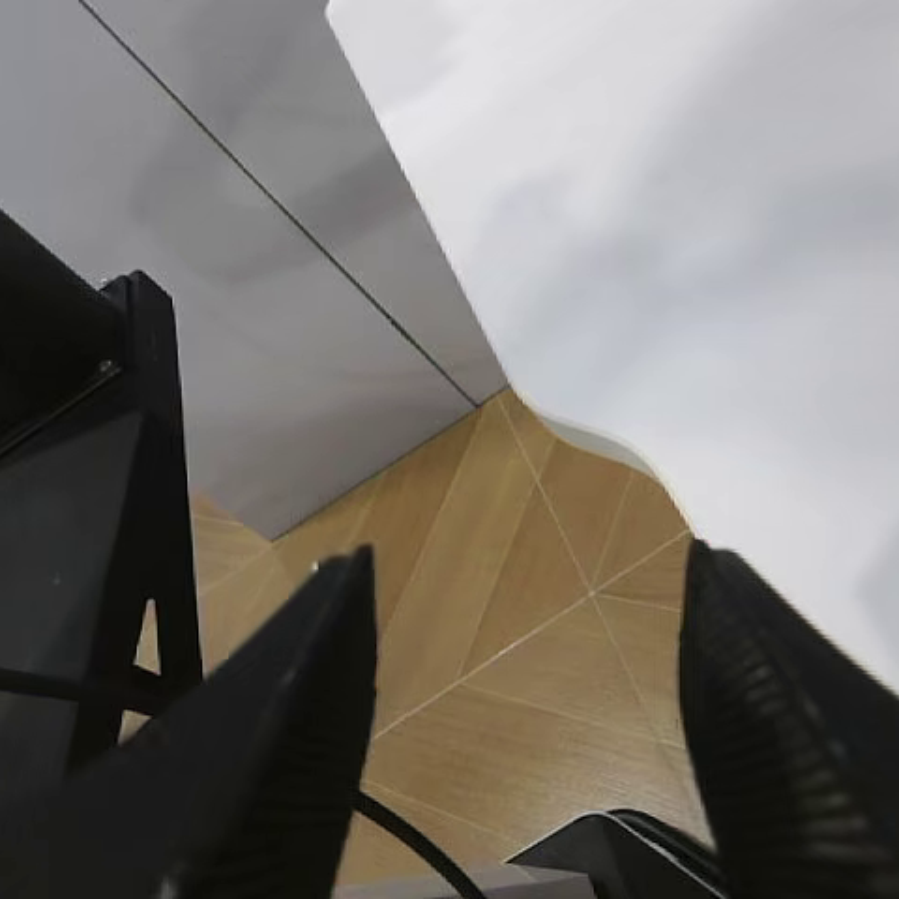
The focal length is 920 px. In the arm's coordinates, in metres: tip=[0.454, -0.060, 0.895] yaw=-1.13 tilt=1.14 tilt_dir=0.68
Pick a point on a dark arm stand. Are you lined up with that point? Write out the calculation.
Dark arm stand: pixel (42, 486)
Going straight down, the gripper lands at: (743, 806)
Error right in the image ≈ -0.299 m
Error up in the image ≈ 0.180 m
Image right, in the arm's axes = (cos(yaw), sin(yaw)) = (cos(-1.13), sin(-1.13)) = (0.427, -0.904)
Image up, in the arm's axes = (-sin(yaw), cos(yaw)) = (0.904, 0.427)
Move = error right × image right + error up × image up = -0.299 × (0.427, -0.904) + 0.180 × (0.904, 0.427) = (0.035, 0.347) m
Goal = tip + move = (0.454, -0.060) + (0.035, 0.347) = (0.489, 0.287) m
Length of the move = √(0.035² + 0.347²) = 0.349 m
Lined up (within 0.02 m)? 0.349 ≥ 0.02, so no
